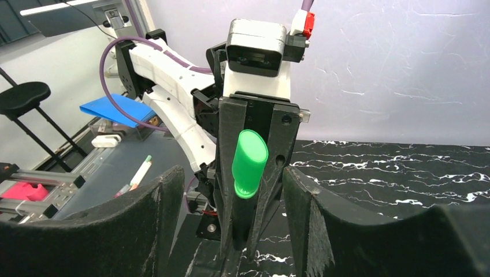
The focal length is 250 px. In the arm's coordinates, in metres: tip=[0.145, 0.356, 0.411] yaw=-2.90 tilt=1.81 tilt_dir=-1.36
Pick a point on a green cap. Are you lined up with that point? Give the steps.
Green cap: at (252, 151)
Going straight down, the gripper lands at: (237, 194)
Gap right in the image ≈ 0.013 m
Gap up in the image ≈ 0.000 m
Image right, in the arm's axes = (cos(yaw), sin(yaw)) = (cos(-2.90), sin(-2.90)) = (-0.971, -0.239)
Image up, in the arm's axes = (-sin(yaw), cos(yaw)) = (0.239, -0.971)
Move = gap right × image right + gap up × image up = 0.013 × (-0.971, -0.239) + 0.000 × (0.239, -0.971) = (-0.013, -0.003) m
New position = tip + move = (0.145, 0.356) + (-0.013, -0.003) = (0.132, 0.353) m
Distance to move = √((-0.013)² + (-0.003)²) = 0.013 m
Lined up (within 0.02 m)? 0.013 < 0.02, so yes
